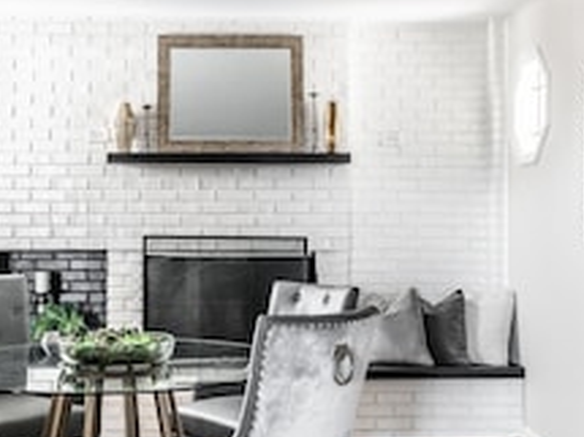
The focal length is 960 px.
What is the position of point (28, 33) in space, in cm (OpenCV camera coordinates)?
(-155, -108, 563)

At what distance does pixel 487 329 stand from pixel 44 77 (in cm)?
294

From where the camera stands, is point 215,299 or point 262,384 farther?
point 215,299

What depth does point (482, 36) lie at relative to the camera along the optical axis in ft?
19.4

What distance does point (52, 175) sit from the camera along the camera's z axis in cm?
560

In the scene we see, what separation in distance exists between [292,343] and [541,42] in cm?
330

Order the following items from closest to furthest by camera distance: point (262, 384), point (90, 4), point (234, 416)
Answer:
point (262, 384)
point (234, 416)
point (90, 4)

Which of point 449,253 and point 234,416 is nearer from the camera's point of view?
point 234,416

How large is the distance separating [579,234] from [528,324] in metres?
0.92

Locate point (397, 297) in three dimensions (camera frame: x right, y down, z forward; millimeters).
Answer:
(607, 468, 5660)

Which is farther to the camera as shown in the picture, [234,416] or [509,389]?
[509,389]

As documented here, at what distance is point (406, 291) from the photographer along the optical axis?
5624mm

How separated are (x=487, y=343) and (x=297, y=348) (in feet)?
10.7

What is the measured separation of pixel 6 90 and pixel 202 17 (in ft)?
3.99

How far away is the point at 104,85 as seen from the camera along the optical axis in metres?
5.68

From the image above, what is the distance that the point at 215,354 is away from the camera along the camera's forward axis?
12.0 feet

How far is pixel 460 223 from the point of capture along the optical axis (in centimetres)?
581

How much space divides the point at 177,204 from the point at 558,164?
6.94ft

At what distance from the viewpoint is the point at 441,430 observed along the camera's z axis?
5.33 m

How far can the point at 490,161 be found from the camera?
19.2 feet

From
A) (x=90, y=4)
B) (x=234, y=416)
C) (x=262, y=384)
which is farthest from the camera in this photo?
(x=90, y=4)

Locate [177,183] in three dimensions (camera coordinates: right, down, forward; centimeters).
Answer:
(-68, -20, 567)

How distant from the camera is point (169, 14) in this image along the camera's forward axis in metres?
5.56
